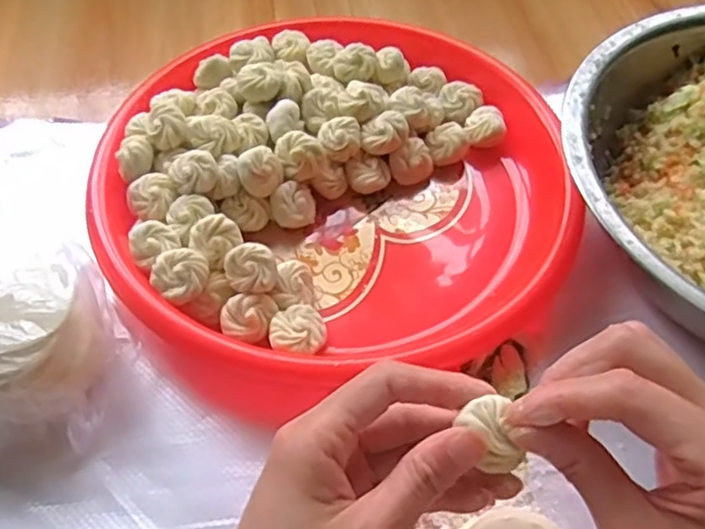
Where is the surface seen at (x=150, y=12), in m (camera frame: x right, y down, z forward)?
(-0.177, -0.221, 0.575)

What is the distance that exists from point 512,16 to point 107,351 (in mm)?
440

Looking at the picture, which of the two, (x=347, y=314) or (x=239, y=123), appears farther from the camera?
(x=239, y=123)

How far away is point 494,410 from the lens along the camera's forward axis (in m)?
0.257

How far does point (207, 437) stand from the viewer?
34.1 cm

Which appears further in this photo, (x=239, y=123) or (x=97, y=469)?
(x=239, y=123)

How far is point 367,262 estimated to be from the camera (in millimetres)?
410

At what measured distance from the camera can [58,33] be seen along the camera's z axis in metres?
0.559

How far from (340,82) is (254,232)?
0.133 m

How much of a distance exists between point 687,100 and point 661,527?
0.294 metres

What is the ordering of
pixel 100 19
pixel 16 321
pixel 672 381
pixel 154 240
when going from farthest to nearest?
pixel 100 19 > pixel 154 240 > pixel 16 321 > pixel 672 381

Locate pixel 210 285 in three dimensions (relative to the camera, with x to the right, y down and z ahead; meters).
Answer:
(-0.080, 0.012, 0.370)

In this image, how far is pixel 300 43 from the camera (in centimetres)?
48.7

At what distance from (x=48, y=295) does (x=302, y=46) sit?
0.264 meters

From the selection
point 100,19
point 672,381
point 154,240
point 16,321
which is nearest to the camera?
point 672,381

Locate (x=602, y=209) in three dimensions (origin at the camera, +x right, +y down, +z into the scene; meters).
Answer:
(0.128, -0.028, 0.343)

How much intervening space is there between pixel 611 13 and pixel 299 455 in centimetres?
51.4

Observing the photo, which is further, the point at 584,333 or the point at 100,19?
the point at 100,19

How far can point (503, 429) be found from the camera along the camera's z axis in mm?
254

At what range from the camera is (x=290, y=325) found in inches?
14.11

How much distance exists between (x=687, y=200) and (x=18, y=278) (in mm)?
377

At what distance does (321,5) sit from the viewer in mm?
586

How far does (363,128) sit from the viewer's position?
17.10 inches
